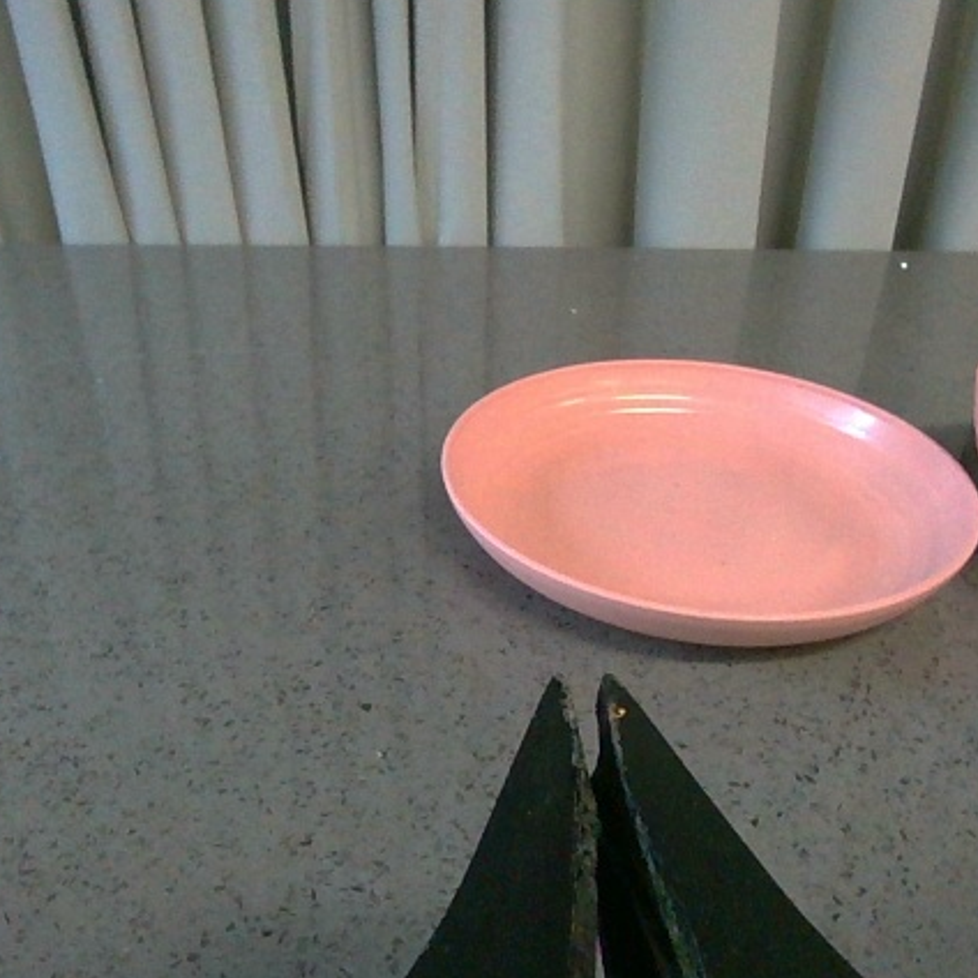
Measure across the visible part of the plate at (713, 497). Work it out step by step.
Real size ≈ 18.0 cm
Edges: (442, 459), (974, 548)
Apparent size = √((974 − 442)² + (548 − 459)²) = 539 px
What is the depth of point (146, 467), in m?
0.397
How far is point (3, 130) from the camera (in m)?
0.694
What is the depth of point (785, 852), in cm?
22.3
